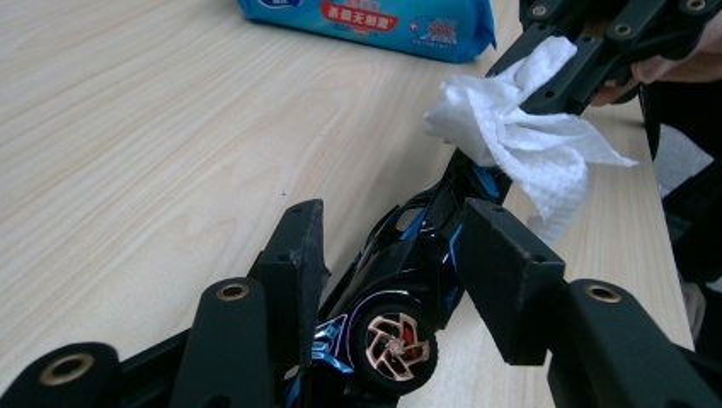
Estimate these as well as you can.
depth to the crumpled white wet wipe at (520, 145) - 12.0 cm
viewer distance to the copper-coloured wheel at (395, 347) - 9.3 cm
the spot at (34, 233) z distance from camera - 15.9 cm
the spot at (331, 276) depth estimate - 17.1 cm
